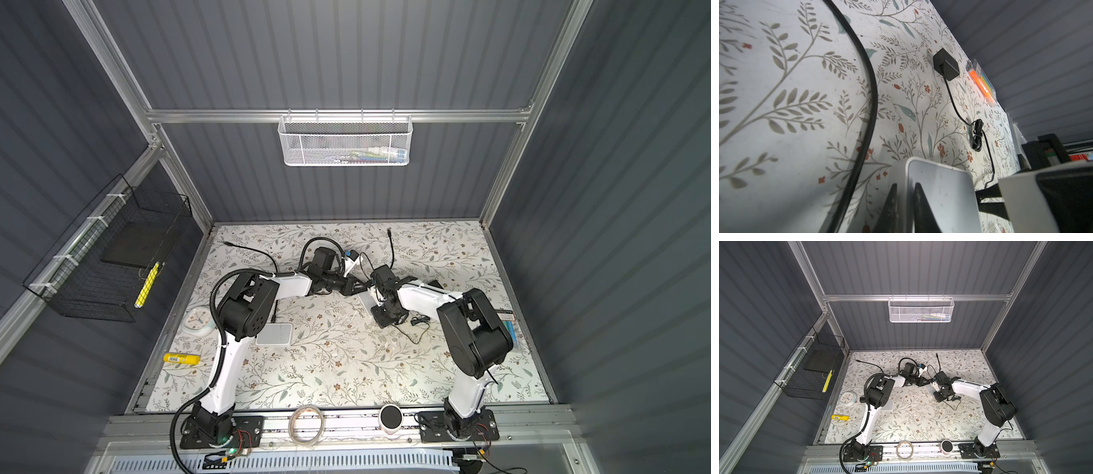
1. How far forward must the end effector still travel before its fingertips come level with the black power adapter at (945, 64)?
19.3cm.
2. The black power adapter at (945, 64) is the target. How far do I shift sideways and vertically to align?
Right: 7.6cm and up: 5.9cm.
